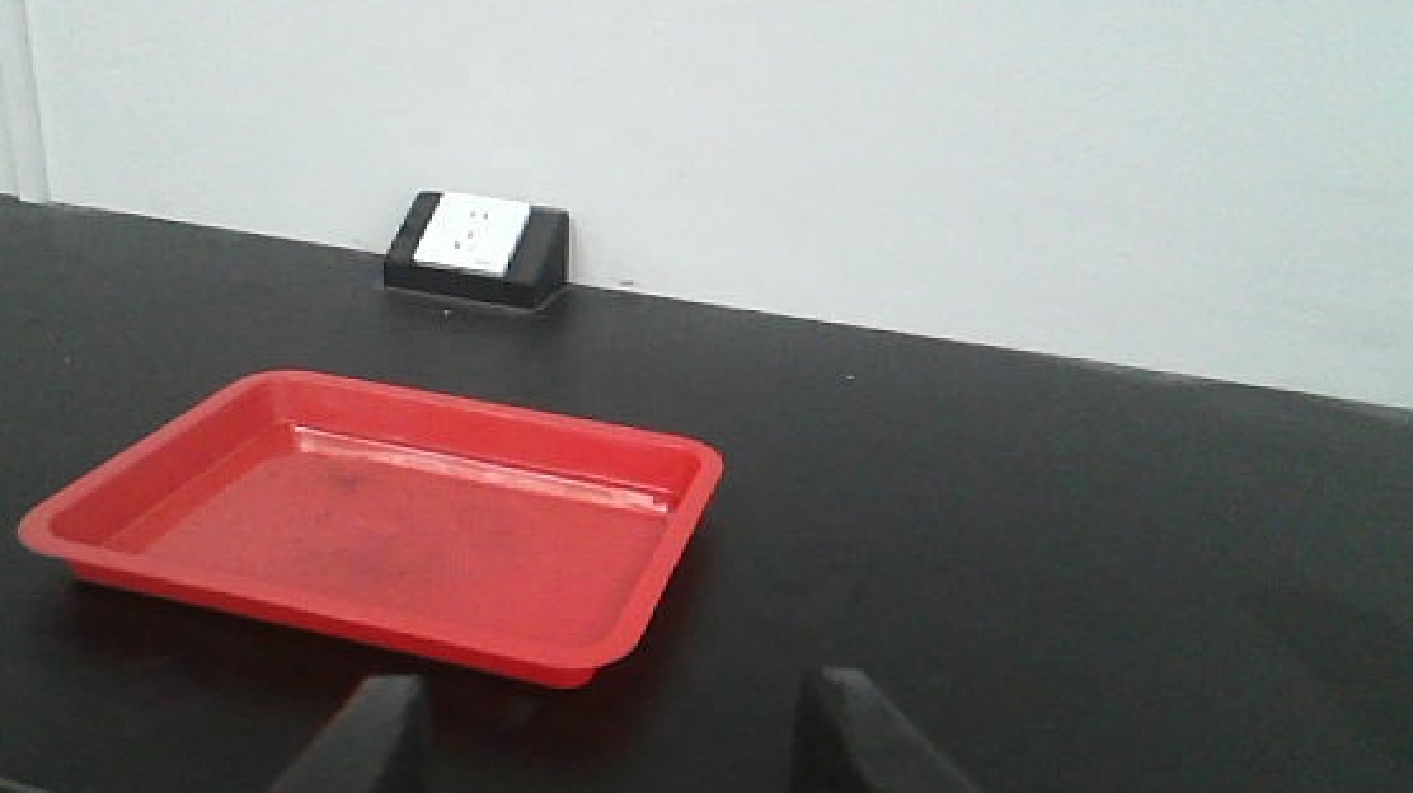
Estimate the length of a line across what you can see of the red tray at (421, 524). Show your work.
Real span ≈ 33.2 cm
Edges: (99, 465), (672, 571)
Span in the image = √((672 − 99)² + (571 − 465)²) = 583 px
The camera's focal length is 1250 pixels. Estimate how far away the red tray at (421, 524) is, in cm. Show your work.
Distance = focal length × real span / span in the image = 1250 × 33.2 / 583 = 71.2 cm
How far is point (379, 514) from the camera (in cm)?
74.6
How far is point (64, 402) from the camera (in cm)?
87.0
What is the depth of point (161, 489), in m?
0.742
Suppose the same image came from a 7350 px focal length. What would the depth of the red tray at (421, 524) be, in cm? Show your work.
Distance = focal length × real span / span in the image = 7350 × 33.2 / 583 = 418.6 cm
